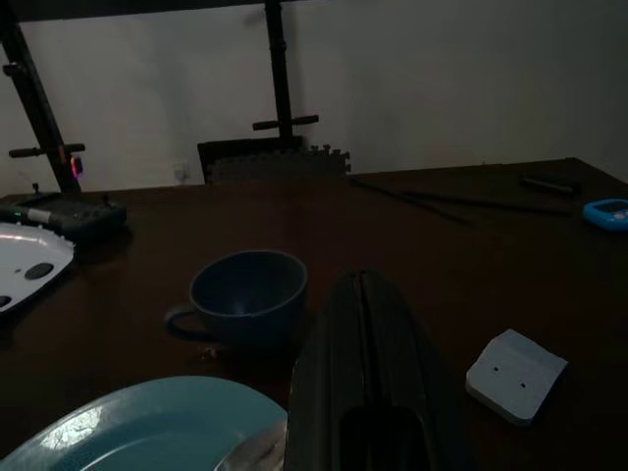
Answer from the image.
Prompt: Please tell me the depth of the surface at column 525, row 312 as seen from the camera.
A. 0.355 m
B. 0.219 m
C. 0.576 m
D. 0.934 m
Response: A

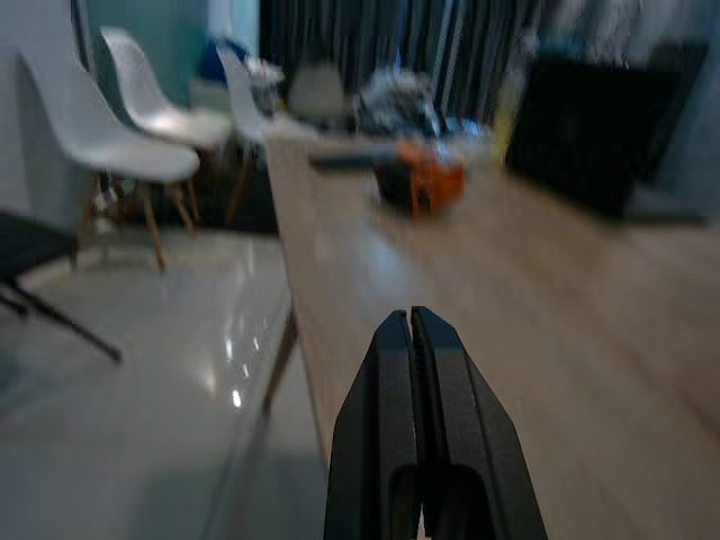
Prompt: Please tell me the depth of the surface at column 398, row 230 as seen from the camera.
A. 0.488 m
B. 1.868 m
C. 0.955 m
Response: A

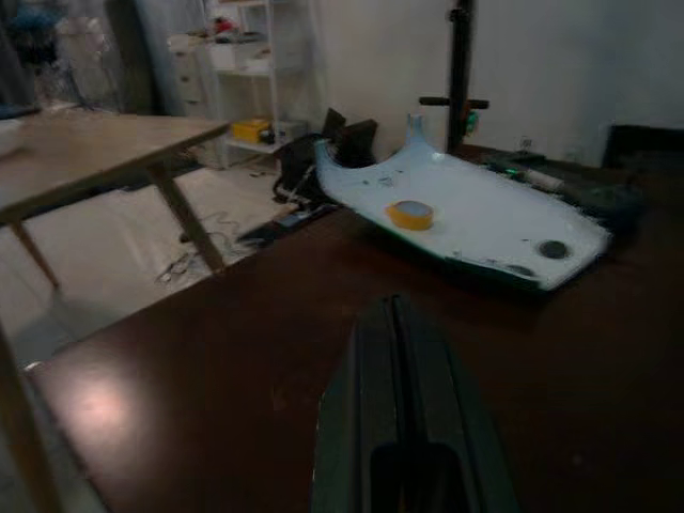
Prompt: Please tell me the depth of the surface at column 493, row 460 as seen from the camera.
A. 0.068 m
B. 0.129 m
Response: A

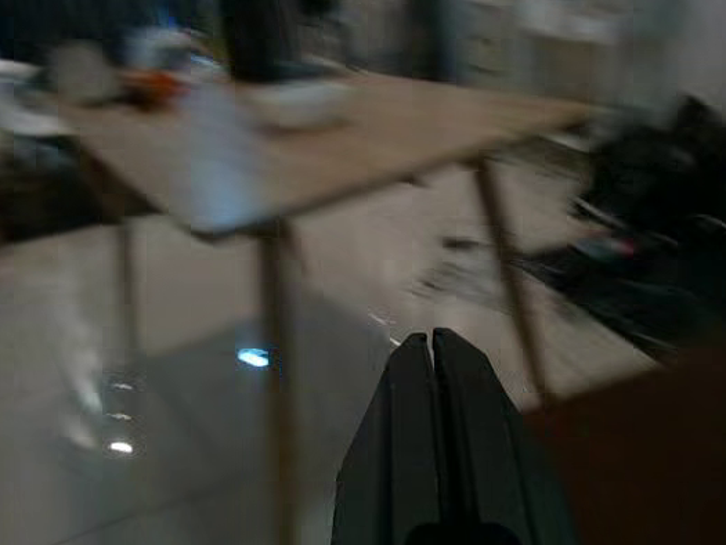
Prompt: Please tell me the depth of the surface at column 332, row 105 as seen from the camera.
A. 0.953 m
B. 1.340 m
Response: A

